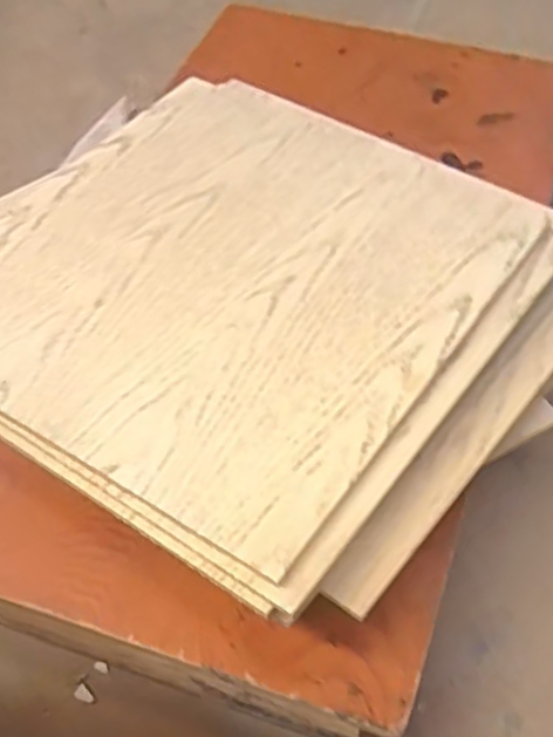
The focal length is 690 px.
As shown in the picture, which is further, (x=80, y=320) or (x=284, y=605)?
(x=80, y=320)

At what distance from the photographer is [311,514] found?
1.647 feet

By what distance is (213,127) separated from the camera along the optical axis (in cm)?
82.0

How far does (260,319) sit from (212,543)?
22.2cm

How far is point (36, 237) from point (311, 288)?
0.884 feet

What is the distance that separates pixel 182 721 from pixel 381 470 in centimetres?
30.9

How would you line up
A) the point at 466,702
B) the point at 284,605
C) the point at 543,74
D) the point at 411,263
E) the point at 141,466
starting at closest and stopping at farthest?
the point at 284,605 < the point at 141,466 < the point at 466,702 < the point at 411,263 < the point at 543,74

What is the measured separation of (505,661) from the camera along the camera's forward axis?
61.8 centimetres

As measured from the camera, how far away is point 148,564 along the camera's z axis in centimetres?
57.8

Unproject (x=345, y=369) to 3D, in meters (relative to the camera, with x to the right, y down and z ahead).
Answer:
(0.058, 0.006, 0.592)

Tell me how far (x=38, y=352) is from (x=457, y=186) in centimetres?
44.4

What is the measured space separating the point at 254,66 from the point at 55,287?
1.825 feet

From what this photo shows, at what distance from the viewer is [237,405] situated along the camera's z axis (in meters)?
0.572

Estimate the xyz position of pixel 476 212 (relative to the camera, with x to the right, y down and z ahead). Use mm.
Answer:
(197, -144, 721)

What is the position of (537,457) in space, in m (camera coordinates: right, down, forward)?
(0.292, 0.102, 0.757)

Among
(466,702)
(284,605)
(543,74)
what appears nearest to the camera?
(284,605)

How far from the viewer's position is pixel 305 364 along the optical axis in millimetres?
597

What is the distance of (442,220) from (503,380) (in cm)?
17.6

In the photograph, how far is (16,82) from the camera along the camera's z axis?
51.02 inches

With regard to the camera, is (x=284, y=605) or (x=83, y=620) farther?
(x=83, y=620)

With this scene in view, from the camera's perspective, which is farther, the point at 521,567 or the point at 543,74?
the point at 543,74

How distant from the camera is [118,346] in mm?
613

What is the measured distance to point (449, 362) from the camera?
59.9 centimetres
